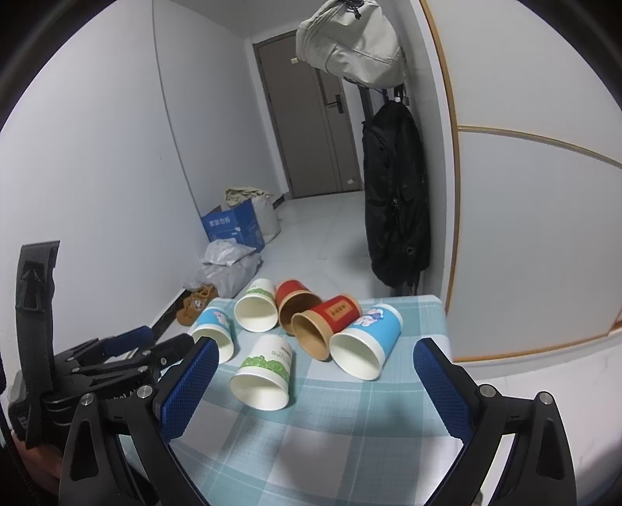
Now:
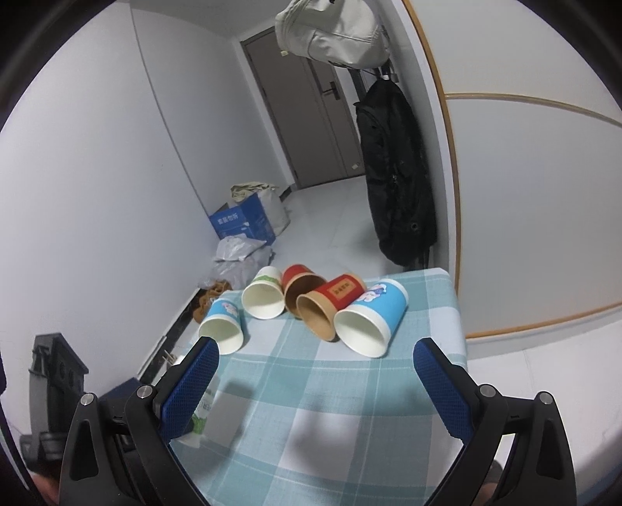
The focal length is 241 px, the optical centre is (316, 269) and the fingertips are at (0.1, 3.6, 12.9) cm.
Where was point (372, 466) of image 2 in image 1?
[362, 482]
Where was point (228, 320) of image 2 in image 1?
[220, 330]
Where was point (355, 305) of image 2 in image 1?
[353, 329]
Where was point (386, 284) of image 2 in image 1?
[383, 309]
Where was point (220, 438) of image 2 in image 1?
[207, 450]
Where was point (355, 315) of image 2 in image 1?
[352, 338]
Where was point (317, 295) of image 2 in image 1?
[313, 315]
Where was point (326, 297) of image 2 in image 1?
[323, 318]
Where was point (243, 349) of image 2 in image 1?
[232, 360]
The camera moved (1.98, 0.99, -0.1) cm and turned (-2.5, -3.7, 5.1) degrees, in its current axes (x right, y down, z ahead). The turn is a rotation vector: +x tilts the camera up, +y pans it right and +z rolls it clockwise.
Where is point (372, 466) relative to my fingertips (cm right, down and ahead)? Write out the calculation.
Match in image 1: (362, 482)
Lens distortion: too large to triangulate
Depth: about 16.3 cm
Right of the camera: about 5.2 cm
Down from the camera: about 18.2 cm
From the fingertips = (right, down, depth) - fingertips = (5.2, 18.2, 16.3) - (0.1, 3.6, 12.9) = (5.1, 14.6, 3.4) cm
Between the fingers? no
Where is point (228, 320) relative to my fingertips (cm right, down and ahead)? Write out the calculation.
Match in image 1: (220, 330)
Lens distortion: too large to triangulate
Depth: about 32.9 cm
Right of the camera: about -12.8 cm
Down from the camera: about 7.4 cm
From the fingertips = (right, down, depth) - fingertips = (-12.8, 7.4, 32.9) - (0.1, 3.6, 12.9) = (-12.9, 3.8, 20.0) cm
Between the fingers? no
